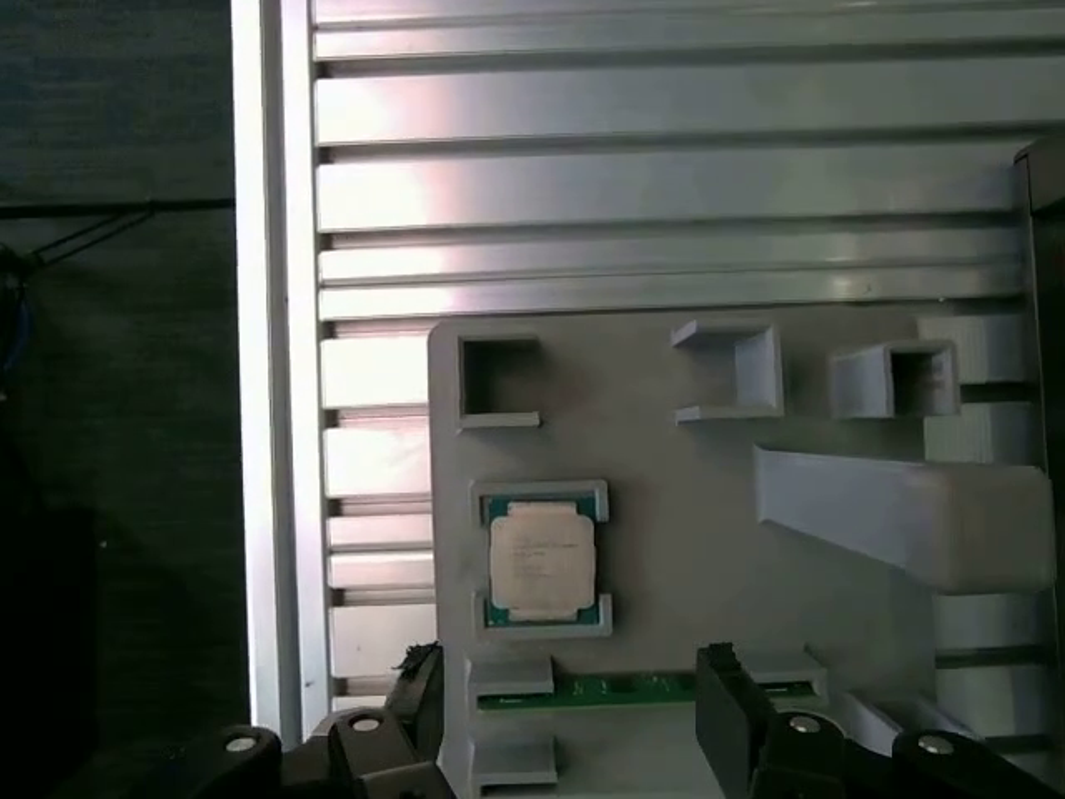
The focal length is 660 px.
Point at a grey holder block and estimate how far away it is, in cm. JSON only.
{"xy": [967, 528], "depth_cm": 14.9}
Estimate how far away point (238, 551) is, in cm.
112.1
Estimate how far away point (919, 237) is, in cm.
29.9
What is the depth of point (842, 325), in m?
0.293
